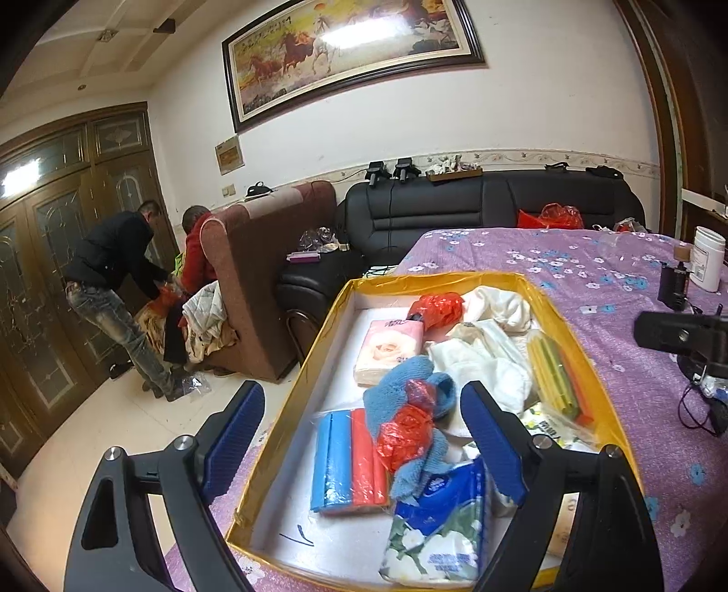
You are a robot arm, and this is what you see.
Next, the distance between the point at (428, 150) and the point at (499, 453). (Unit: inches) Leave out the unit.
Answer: 69.8
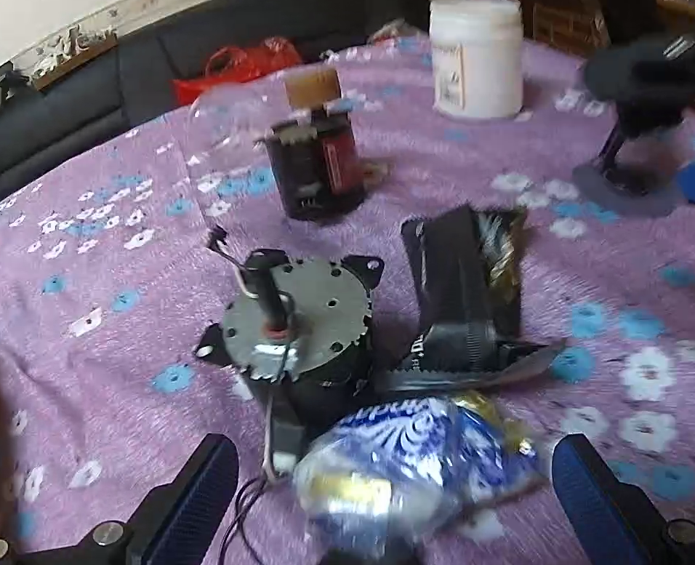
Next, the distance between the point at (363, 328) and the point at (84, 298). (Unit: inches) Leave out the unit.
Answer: 9.5
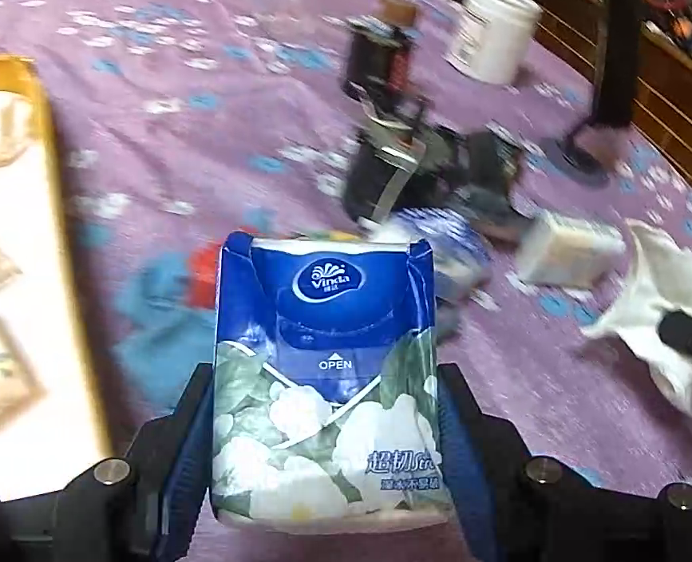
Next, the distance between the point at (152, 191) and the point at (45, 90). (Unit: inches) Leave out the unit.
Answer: 6.3
